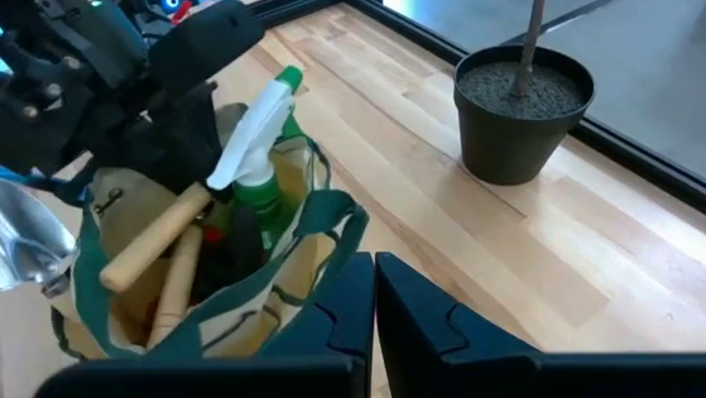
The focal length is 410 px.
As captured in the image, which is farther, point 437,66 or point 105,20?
point 437,66

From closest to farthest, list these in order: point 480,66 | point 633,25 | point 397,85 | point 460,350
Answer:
point 460,350
point 480,66
point 397,85
point 633,25

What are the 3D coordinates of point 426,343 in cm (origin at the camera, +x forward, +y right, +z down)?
(6.6, 1.2, 2.3)

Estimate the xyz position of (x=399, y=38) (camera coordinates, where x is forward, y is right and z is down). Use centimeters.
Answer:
(63.4, 7.1, -24.5)

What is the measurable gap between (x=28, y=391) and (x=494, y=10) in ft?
8.785

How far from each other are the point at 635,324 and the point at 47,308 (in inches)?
19.51

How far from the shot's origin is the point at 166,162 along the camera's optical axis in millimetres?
258

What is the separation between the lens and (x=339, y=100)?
53.8 cm

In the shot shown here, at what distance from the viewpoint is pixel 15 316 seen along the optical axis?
35.7cm

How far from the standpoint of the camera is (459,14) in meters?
2.412

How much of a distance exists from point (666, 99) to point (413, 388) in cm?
227.9

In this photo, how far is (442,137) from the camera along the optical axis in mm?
476

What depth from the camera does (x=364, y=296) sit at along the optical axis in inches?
3.11

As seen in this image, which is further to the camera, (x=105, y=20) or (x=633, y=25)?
(x=633, y=25)

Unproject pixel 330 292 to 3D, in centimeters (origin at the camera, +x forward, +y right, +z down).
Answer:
(8.0, -0.4, 1.8)

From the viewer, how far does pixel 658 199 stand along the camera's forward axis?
396 millimetres

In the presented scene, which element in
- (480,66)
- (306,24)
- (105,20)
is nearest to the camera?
(105,20)

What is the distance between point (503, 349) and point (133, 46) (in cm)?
24.5

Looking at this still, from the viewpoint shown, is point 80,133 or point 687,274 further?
point 687,274

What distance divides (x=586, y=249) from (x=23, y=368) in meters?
0.486

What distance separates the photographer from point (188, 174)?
0.263 meters

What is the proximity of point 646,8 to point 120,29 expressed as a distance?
294.6 centimetres

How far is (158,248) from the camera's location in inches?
9.40
